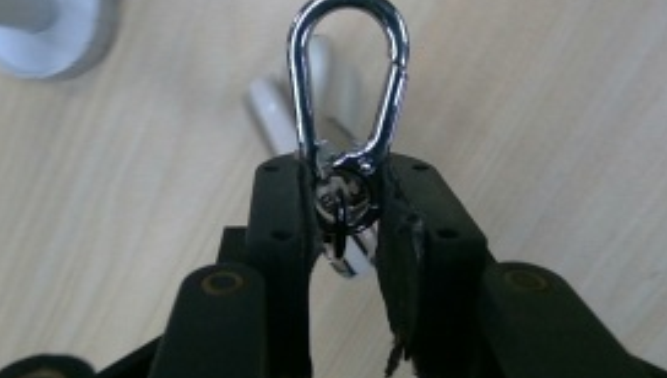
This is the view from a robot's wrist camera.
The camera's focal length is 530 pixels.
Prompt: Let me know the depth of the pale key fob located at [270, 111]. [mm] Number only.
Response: 214

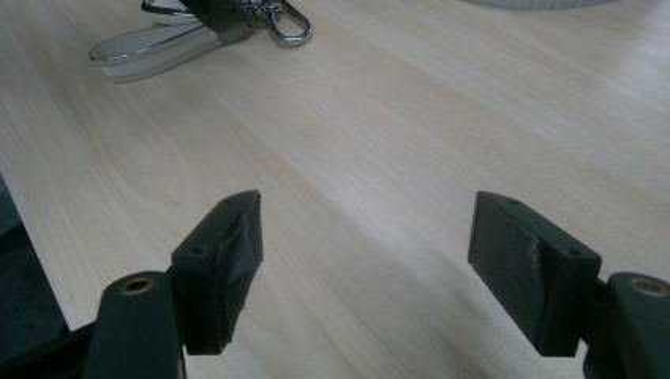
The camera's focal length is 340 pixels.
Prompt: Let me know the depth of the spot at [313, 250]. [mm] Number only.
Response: 136

